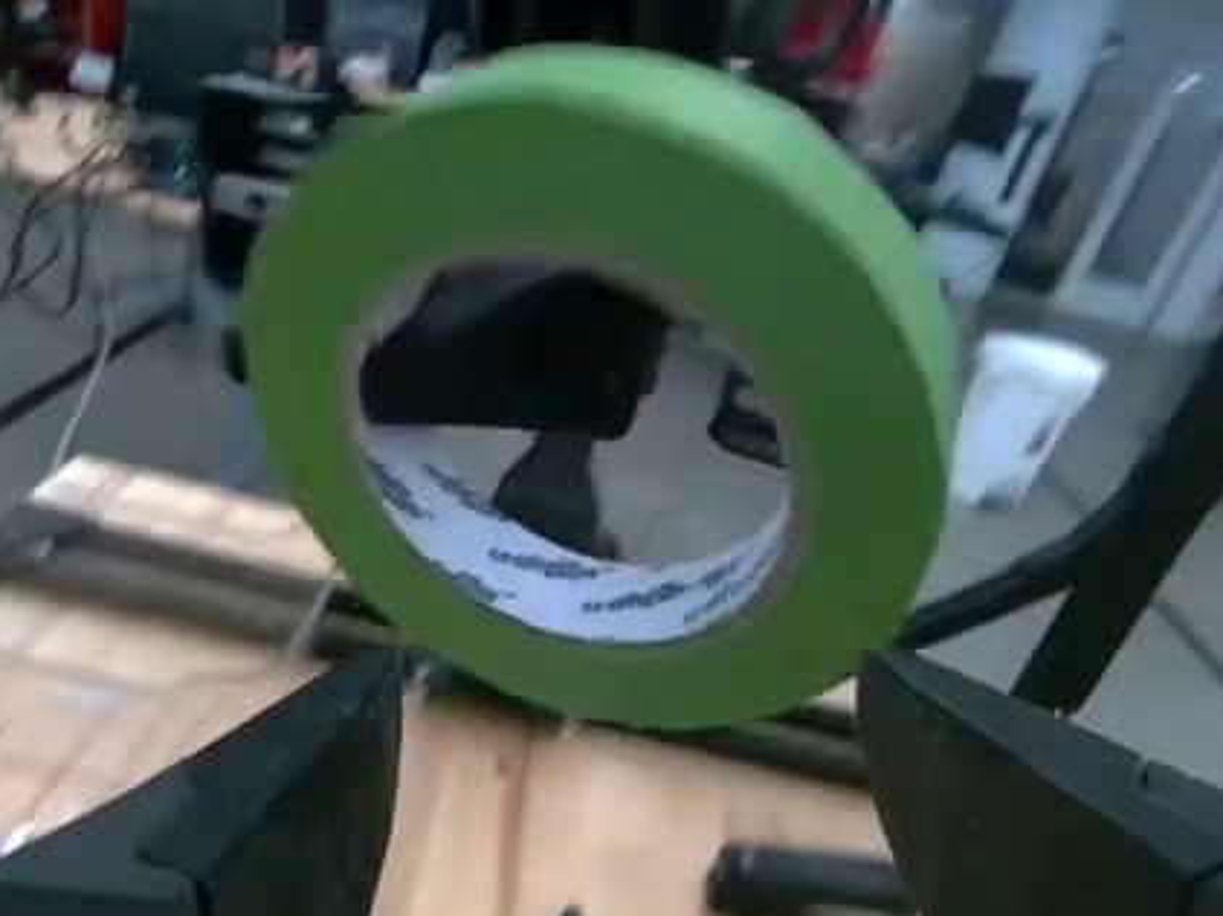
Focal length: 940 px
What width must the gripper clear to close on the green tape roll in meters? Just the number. 0.12
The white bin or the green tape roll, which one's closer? green tape roll
